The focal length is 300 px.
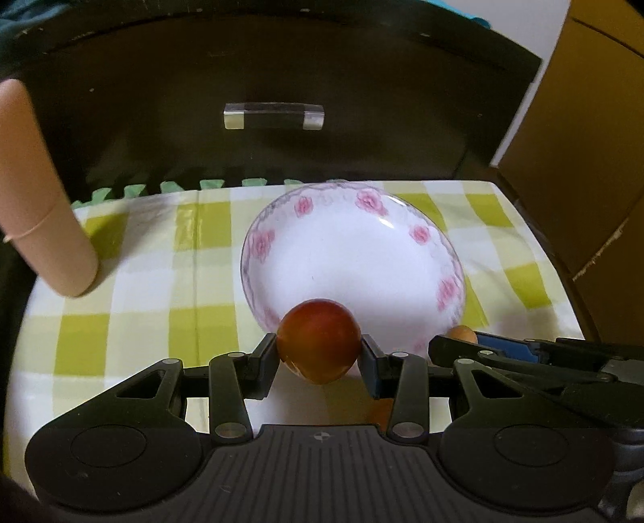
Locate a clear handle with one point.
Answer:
[274, 116]

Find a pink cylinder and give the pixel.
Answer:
(44, 205)

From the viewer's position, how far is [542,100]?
583mm

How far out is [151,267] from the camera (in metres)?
0.239

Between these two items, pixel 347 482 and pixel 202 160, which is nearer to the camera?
pixel 347 482

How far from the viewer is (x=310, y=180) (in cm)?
33.1

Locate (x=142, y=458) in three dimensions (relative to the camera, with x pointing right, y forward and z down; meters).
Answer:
(-0.038, 0.046, 0.039)

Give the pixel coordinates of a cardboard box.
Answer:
[584, 141]

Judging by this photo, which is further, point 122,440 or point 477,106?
point 477,106

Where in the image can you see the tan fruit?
[463, 333]

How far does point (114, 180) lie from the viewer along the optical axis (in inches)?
10.79

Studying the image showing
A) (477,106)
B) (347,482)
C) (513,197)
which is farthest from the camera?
(513,197)

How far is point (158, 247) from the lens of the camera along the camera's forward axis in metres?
0.251

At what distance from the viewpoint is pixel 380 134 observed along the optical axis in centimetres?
29.2

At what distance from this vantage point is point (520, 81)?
0.756ft

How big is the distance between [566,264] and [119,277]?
2.969 ft

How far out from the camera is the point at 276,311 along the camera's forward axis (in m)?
0.220

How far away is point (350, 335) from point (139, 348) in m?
0.170

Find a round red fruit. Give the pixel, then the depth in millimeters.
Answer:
(319, 340), 133 millimeters

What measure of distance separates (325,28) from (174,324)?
27.5 cm

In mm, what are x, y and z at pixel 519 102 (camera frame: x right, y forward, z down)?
(232, 253, -199)

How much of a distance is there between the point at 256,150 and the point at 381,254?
16.5cm
